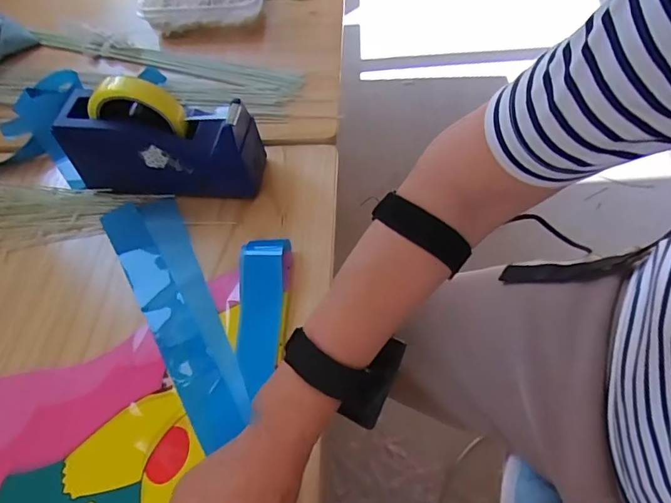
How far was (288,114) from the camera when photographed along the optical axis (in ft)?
2.042

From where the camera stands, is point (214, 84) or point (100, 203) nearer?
point (100, 203)

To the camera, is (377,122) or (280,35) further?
(377,122)

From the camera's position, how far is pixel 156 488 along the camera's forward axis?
39.5cm

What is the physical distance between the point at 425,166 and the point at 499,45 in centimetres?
255.3

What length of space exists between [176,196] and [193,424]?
0.259 m

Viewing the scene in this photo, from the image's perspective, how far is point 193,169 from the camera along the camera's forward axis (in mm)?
525

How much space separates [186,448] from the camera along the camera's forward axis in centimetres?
41.1

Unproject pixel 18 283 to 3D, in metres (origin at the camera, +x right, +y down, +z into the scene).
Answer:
(-0.354, 0.036, 0.548)

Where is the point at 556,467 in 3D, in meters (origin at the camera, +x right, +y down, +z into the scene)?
(0.172, 0.168, 0.383)

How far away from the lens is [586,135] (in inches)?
9.46

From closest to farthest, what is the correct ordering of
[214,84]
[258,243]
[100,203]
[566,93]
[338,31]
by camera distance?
[566,93], [258,243], [100,203], [214,84], [338,31]

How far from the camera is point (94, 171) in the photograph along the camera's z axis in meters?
0.544

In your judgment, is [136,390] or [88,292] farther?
[88,292]

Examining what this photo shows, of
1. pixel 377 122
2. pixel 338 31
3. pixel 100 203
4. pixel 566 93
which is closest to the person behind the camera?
pixel 566 93

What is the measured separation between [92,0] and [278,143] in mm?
472

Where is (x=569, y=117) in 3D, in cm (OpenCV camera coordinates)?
(11.3, -6.5, 23.7)

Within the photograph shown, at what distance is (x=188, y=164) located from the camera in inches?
20.45

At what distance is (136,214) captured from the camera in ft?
1.806

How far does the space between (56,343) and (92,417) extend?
183mm

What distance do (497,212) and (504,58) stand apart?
4.254 feet

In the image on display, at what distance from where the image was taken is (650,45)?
0.206 meters

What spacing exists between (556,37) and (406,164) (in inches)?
50.40
